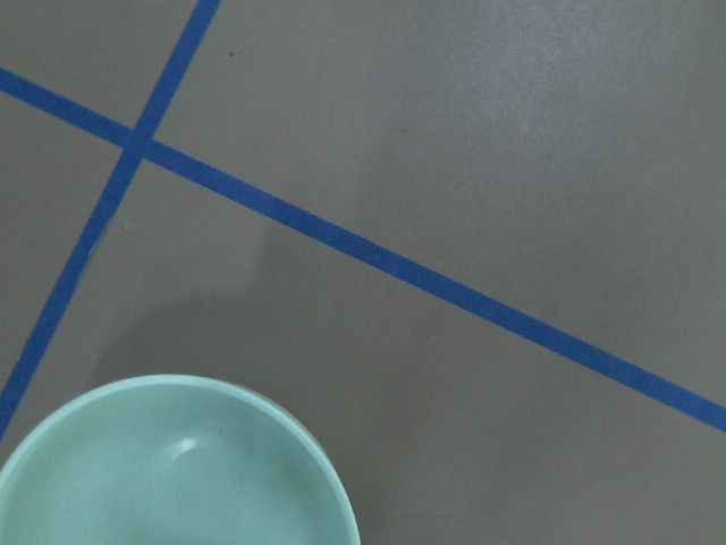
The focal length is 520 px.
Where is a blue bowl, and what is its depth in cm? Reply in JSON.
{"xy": [160, 459], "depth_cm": 22.9}
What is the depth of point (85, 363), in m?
0.241
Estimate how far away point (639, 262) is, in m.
0.237
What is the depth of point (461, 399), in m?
0.237
